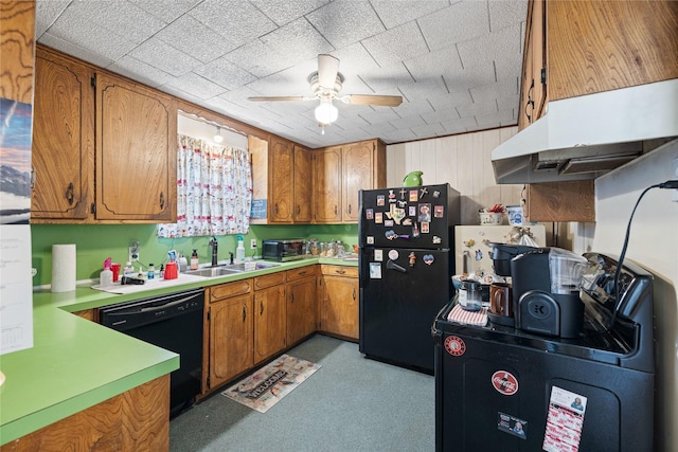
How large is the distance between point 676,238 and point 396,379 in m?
2.12

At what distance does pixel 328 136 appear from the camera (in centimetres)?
330

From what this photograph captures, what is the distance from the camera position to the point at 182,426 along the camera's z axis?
6.11 ft

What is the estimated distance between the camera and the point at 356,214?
11.5 ft

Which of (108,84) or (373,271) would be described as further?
(373,271)

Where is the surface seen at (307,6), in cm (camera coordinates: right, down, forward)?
(-15, -103, 136)

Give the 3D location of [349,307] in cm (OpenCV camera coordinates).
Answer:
(11, 88, 312)

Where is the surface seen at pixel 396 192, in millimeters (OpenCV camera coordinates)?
(531, -312, 2662)

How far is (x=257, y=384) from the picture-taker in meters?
2.32

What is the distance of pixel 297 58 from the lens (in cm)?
176

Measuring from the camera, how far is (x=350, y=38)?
158cm

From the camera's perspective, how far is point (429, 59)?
5.89 feet

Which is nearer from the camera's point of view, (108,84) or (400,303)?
(108,84)

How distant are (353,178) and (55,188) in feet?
8.62

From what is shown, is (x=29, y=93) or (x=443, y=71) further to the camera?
(x=443, y=71)

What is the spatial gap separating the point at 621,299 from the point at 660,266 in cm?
17

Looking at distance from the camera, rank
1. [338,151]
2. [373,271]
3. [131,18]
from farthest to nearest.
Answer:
[338,151] > [373,271] > [131,18]

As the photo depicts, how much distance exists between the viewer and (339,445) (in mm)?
1713

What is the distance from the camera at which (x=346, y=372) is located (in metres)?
2.53

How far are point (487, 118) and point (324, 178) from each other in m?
1.93

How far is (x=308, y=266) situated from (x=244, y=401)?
4.71 ft

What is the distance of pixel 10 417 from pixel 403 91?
2.47 metres

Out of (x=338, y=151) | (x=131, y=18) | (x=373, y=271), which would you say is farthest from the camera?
(x=338, y=151)
